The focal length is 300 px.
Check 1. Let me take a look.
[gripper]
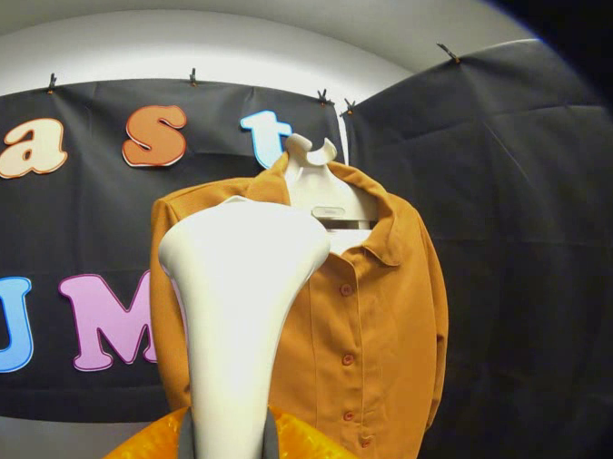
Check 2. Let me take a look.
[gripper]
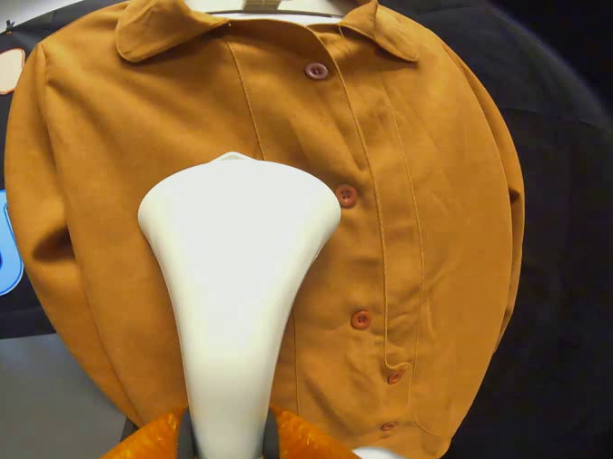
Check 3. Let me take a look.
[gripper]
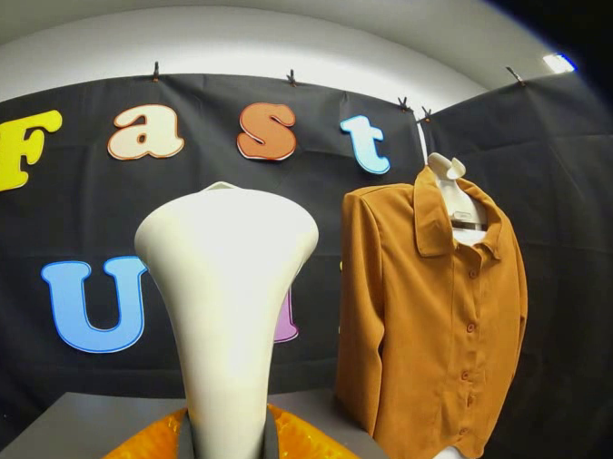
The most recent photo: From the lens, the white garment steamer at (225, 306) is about 109 mm away.
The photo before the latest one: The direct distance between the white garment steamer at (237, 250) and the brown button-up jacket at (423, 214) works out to 160 mm.
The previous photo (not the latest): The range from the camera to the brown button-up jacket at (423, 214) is 223 mm.
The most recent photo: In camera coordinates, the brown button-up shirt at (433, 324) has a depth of 430 mm.
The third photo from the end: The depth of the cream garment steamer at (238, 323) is 112 mm.
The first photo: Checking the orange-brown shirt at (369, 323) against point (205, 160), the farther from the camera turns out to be point (205, 160).
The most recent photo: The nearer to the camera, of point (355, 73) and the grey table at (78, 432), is the grey table at (78, 432).
